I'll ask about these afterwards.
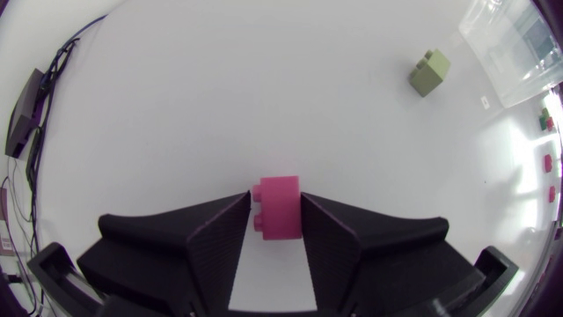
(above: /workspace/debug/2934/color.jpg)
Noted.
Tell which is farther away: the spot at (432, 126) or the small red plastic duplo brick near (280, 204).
spot at (432, 126)
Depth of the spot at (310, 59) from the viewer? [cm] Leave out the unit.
14.7
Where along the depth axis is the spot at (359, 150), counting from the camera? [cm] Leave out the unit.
12.8
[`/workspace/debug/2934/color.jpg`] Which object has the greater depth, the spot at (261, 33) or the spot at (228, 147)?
spot at (261, 33)
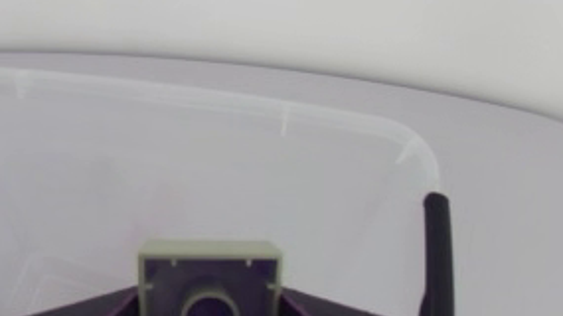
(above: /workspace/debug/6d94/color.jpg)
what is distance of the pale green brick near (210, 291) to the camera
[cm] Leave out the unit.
9.2
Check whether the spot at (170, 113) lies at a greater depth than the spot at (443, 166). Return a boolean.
False
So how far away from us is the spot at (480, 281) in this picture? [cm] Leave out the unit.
35.3
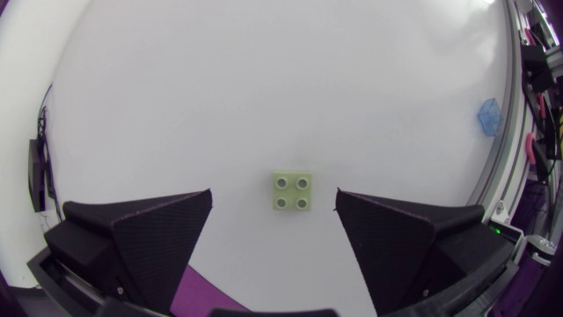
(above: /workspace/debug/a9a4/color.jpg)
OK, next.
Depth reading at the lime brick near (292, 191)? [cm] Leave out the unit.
15.2
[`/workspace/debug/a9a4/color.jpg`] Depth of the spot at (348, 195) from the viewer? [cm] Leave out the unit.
9.3
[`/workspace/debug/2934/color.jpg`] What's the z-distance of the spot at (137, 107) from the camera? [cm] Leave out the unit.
14.8
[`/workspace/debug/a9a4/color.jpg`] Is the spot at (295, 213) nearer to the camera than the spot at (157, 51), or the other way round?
spot at (295, 213)
